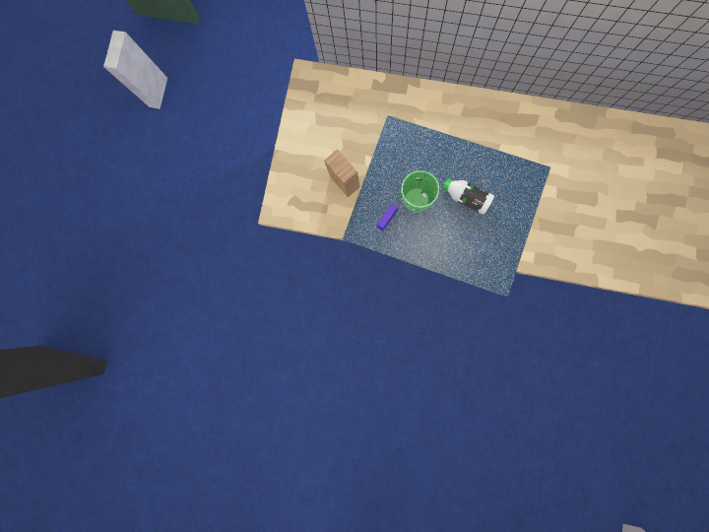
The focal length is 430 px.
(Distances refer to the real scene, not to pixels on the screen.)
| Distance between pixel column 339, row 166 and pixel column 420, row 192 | 25.4 centimeters |
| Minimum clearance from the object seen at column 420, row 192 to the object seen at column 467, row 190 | 3.4 centimeters |
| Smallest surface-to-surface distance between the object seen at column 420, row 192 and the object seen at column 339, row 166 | 11.5 centimeters |
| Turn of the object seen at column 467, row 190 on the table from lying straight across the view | 28° |
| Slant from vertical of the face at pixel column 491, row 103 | 90° |
